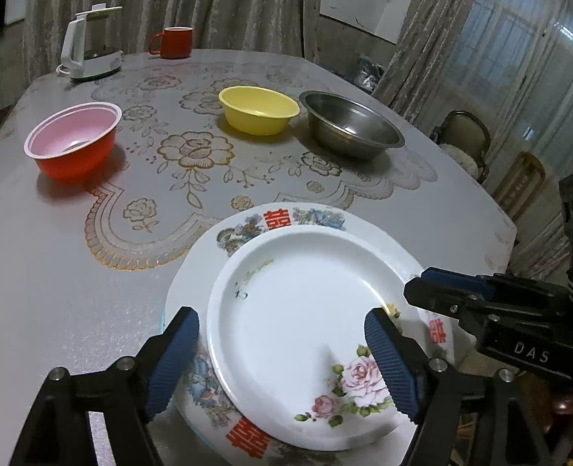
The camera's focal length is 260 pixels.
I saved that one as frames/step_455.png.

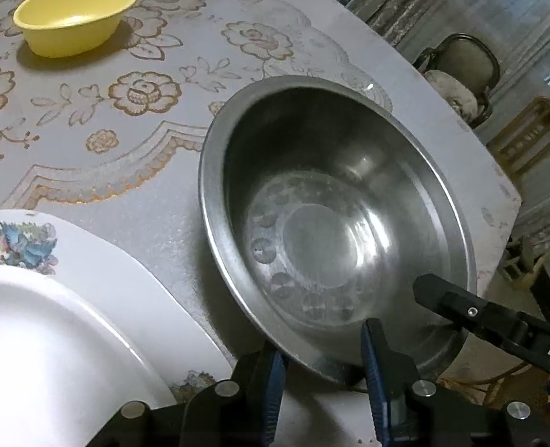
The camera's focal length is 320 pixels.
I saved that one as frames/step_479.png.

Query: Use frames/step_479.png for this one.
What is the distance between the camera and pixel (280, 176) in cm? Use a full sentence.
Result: In camera coordinates, pixel (280, 176) has a depth of 20 cm.
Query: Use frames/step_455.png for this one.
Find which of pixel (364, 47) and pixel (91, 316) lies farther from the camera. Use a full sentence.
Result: For pixel (364, 47) versus pixel (91, 316), the deeper object is pixel (364, 47).
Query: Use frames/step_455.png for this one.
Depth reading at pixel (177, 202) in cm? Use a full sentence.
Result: Looking through the camera, pixel (177, 202) is about 24 cm away.
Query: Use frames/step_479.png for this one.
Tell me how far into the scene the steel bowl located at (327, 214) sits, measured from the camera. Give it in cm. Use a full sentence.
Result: Looking through the camera, the steel bowl located at (327, 214) is about 20 cm away.
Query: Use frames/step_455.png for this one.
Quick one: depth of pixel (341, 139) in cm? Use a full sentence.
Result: The range from the camera to pixel (341, 139) is 34 cm.
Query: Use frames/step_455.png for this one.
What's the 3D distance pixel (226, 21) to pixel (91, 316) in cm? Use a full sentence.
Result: The distance from pixel (226, 21) to pixel (91, 316) is 209 cm.
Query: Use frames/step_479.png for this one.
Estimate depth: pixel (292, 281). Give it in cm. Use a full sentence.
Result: The range from the camera to pixel (292, 281) is 17 cm.
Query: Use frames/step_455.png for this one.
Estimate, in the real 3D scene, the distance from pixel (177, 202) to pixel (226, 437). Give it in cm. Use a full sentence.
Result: In the real scene, pixel (177, 202) and pixel (226, 437) are separated by 21 cm, point to point.
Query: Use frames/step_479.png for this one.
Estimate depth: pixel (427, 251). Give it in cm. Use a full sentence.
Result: Seen from the camera, pixel (427, 251) lies at a depth of 19 cm.
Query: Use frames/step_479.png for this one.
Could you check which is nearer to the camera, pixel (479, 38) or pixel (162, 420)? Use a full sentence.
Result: When pixel (479, 38) and pixel (162, 420) are compared by distance to the camera, the closer is pixel (162, 420).
